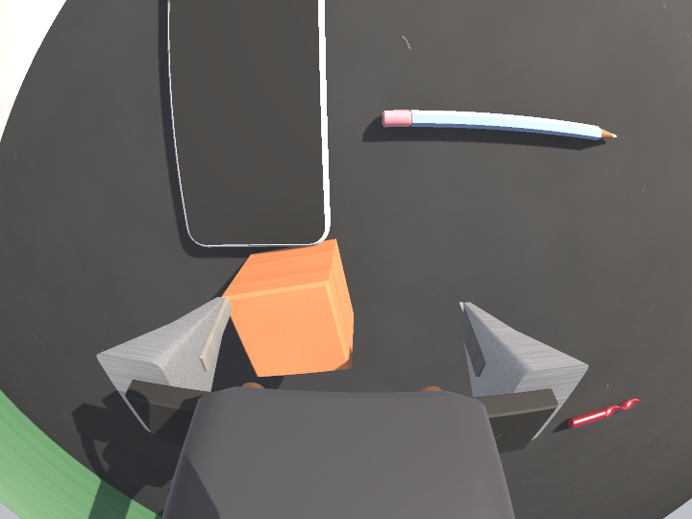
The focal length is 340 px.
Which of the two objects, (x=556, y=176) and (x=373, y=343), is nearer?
(x=556, y=176)

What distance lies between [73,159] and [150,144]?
0.212 feet

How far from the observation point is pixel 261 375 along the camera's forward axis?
0.155 metres

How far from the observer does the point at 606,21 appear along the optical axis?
0.370ft

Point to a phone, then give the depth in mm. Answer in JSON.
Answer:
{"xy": [250, 120], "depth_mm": 143}

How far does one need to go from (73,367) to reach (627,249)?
0.459 meters

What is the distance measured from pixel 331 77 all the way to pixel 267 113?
3.4 cm

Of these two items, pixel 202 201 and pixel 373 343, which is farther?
pixel 373 343

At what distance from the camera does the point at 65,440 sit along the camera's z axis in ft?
1.041

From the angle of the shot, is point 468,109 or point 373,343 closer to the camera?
point 468,109

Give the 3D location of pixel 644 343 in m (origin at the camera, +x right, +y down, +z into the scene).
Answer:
(0.247, 0.070, 0.200)

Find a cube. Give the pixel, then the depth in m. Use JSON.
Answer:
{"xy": [293, 310], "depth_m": 0.138}

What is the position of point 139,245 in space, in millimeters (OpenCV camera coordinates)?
(-125, -8, 181)

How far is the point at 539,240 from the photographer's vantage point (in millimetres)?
169

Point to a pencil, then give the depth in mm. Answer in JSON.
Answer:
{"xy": [492, 123], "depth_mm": 139}

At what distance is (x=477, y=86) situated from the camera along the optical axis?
5.44 inches

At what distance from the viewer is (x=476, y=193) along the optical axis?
0.161 metres

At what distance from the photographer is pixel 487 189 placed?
159 mm

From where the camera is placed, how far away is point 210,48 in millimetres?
128
